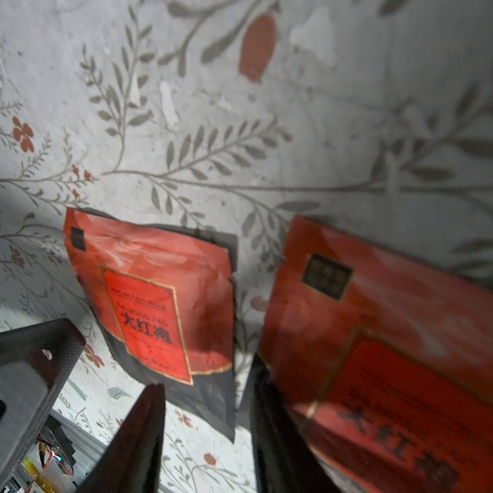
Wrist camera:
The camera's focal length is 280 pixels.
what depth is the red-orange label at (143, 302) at 109 mm
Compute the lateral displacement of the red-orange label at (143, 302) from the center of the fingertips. 27 mm left
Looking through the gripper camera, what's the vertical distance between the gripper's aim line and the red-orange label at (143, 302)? 19 mm up
